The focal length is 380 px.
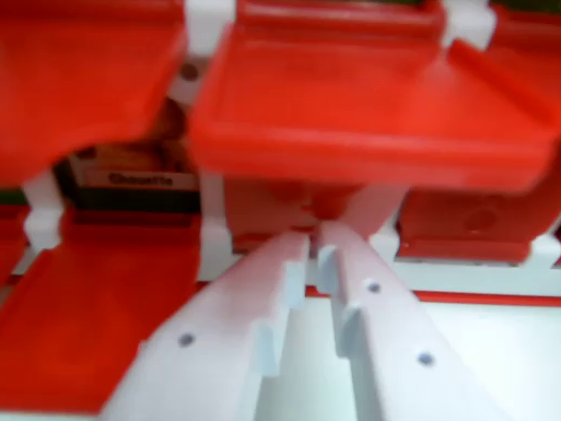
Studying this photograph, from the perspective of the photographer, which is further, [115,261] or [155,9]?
[115,261]

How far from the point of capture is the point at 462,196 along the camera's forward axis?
66 millimetres

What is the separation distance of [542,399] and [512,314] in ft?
0.069

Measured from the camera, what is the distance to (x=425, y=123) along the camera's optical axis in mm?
36

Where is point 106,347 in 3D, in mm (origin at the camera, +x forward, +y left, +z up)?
(54, 24, -19)

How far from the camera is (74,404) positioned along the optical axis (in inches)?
1.87

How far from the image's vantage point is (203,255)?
7.4 cm

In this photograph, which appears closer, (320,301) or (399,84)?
(399,84)

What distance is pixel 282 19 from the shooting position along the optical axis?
0.154ft

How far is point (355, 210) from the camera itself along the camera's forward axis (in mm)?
68

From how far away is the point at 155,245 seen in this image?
71 mm

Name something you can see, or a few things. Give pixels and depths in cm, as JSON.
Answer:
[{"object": "card", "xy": [138, 170], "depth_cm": 7.0}]

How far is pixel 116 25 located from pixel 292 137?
1.20 inches

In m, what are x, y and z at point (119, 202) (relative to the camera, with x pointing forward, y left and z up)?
(0.075, 0.032, 0.002)

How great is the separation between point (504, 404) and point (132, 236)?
0.093m

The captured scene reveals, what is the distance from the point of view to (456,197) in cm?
6.6

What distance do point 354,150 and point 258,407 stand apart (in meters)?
0.077

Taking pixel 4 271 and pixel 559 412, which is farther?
pixel 559 412
